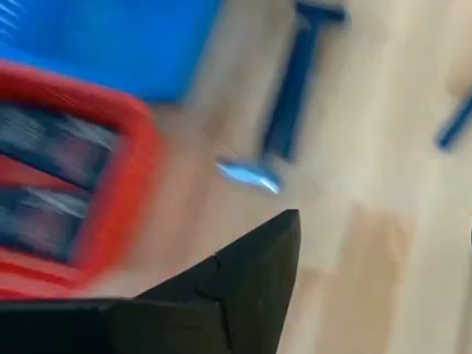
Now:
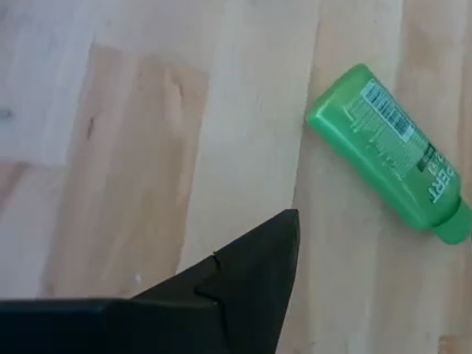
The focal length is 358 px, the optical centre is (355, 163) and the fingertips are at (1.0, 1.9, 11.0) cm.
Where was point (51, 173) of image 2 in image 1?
[326, 279]
